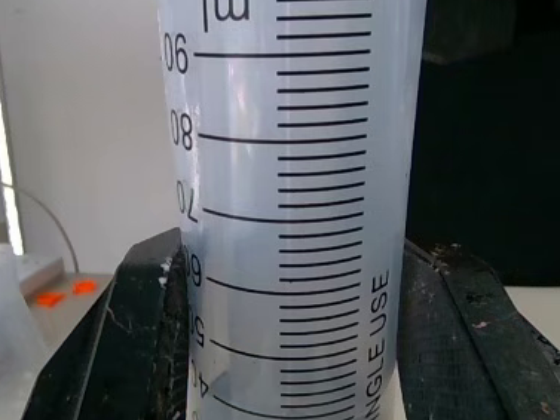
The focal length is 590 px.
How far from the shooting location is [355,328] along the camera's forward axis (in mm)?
83

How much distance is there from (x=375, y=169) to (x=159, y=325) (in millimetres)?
33

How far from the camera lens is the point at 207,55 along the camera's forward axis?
72mm

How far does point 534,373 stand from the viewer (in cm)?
6.5

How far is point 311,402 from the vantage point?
0.280 feet

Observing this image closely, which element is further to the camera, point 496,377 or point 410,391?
point 410,391

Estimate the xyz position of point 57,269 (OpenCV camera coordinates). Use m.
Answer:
(-0.287, 0.077, 0.735)

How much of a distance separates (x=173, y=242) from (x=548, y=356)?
5.1 centimetres

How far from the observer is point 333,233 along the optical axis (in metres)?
0.077

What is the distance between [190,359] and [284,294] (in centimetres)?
2.3

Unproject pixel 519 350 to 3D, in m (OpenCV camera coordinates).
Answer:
(0.026, 0.016, 0.067)

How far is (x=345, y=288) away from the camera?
0.081 metres

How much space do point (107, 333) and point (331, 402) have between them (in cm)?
3.6

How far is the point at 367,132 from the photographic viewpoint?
0.074m

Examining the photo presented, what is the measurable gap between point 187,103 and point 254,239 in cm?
2.0

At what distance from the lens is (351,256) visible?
0.079 meters

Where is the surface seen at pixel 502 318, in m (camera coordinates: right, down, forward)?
(0.026, 0.013, 0.070)

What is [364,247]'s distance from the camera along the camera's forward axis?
0.261 feet
